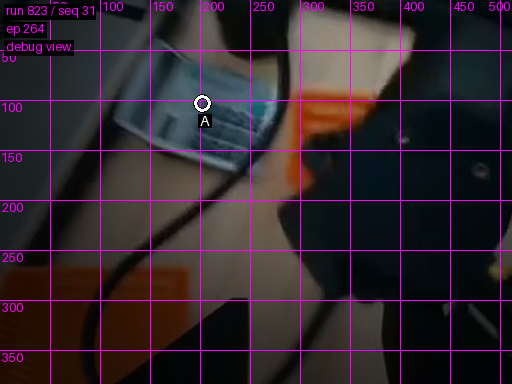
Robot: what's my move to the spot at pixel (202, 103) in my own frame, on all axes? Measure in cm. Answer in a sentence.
Move the gripper 9.2 cm left, 1.5 cm up and 43.5 cm forward.
